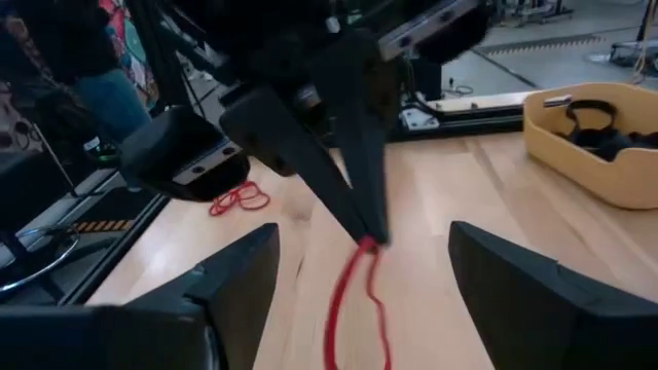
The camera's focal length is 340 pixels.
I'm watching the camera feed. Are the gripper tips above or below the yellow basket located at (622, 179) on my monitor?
below
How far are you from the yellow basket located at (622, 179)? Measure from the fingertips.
377 millimetres
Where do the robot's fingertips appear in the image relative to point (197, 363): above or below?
above
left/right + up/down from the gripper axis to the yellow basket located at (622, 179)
right: 293 millimetres, down: 59 millimetres
